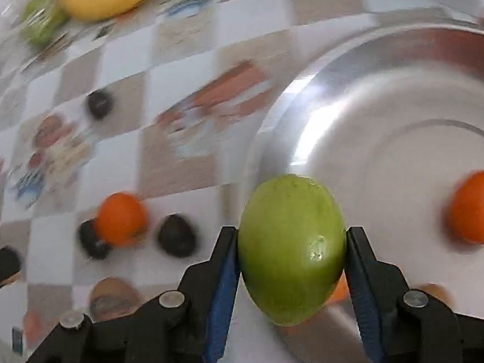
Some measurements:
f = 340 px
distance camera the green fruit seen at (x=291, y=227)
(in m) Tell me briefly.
In camera coordinates, the green fruit seen at (x=291, y=227) has a depth of 0.101 m.

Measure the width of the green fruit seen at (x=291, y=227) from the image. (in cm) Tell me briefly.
The green fruit seen at (x=291, y=227) is roughly 3.5 cm across.

